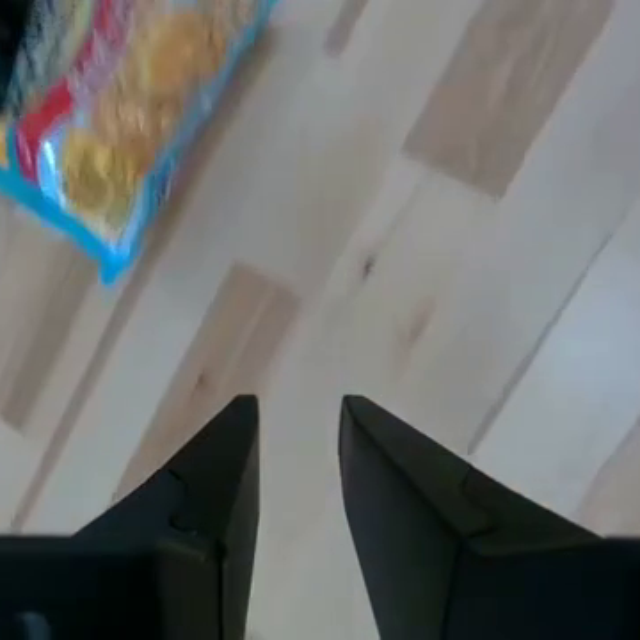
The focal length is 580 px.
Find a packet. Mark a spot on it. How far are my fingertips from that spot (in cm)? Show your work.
Where the fingertips would meet: pixel (302, 421), depth ~ 10.9 cm
Packet: pixel (88, 144), depth ~ 22.9 cm
Forward = object depth - fingertip depth = 22.9 - 10.9 = 12.0 cm
Right of the fingertips ~ -7.4 cm
Down from the fingertips ~ -9.0 cm
Distance = sqrt(forward**2 + right**2 + down**2) = sqrt(12.0**2 + (-7.4)**2 + (-9.0)**2) = 16.7 cm
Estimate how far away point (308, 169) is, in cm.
25.7
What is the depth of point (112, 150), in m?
0.229
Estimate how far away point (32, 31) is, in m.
0.253
